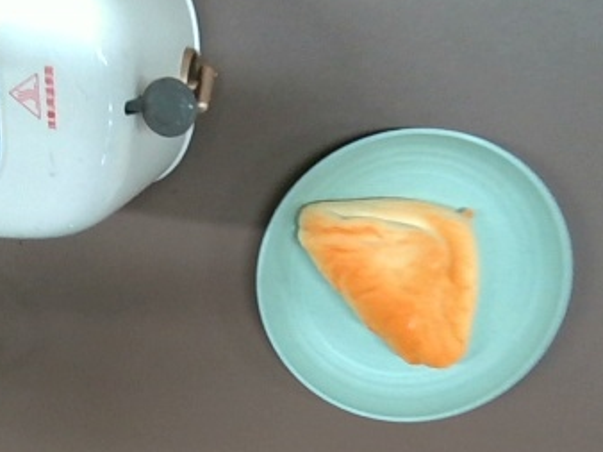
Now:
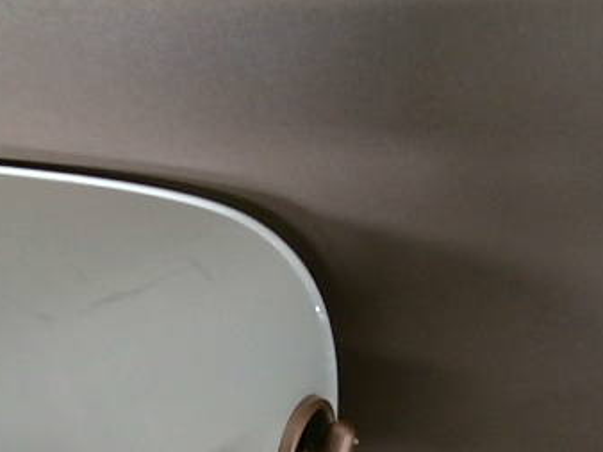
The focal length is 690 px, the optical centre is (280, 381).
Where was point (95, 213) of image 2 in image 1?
out of view
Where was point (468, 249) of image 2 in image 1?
out of view
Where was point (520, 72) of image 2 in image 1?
out of view
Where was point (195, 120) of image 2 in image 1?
out of view
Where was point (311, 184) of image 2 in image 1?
out of view
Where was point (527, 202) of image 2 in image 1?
out of view
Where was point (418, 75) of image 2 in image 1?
out of view
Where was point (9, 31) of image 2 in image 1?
out of view
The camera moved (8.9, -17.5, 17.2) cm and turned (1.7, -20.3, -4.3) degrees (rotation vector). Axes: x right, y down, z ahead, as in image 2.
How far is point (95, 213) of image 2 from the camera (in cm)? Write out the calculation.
In image 1: out of view, so can't triangulate
Depth by eye ≈ 19.3 cm
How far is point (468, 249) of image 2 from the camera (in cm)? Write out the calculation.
In image 1: out of view, so can't triangulate
Depth by eye ≈ 20.2 cm
